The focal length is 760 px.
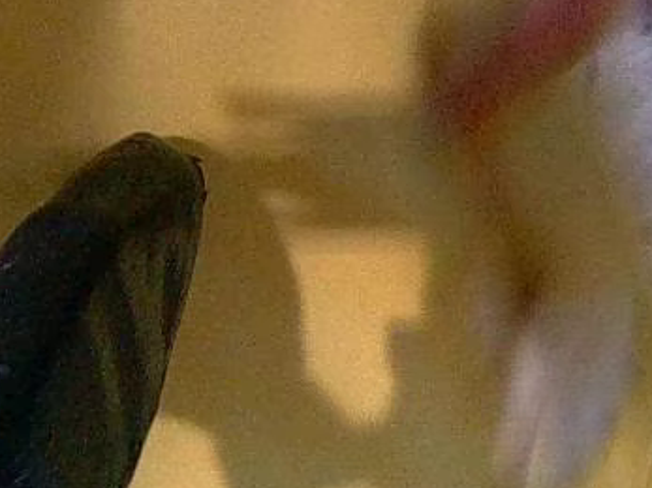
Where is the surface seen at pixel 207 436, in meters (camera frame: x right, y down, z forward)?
(-0.018, 0.030, 0.125)

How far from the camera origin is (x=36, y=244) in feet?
0.24

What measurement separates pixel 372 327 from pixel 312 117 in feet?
0.12

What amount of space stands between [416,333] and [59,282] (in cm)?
6.6

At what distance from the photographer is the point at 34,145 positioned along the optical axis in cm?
10.0

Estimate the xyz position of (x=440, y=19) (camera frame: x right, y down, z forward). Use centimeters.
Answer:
(1.5, -3.0, 9.9)

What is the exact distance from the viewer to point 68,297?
0.225 feet

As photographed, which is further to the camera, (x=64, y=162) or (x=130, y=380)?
(x=64, y=162)

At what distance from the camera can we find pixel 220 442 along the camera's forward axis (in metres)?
0.13

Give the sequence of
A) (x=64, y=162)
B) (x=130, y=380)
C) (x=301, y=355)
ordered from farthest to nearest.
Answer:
1. (x=301, y=355)
2. (x=64, y=162)
3. (x=130, y=380)

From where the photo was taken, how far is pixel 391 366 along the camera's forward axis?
4.96 inches

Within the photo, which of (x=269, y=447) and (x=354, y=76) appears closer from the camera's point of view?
(x=354, y=76)

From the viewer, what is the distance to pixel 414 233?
0.12 metres

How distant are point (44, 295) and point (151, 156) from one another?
0.03 meters

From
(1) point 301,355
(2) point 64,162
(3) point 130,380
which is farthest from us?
(1) point 301,355

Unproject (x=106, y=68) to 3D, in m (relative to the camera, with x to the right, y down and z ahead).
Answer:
(-0.029, -0.024, 0.103)

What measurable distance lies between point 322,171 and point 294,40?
1.9 cm

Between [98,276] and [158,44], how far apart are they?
0.04m

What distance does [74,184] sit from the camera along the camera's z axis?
8.6cm

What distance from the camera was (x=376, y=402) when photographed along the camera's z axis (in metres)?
0.13

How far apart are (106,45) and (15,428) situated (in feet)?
0.19

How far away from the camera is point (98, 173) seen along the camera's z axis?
3.48 inches
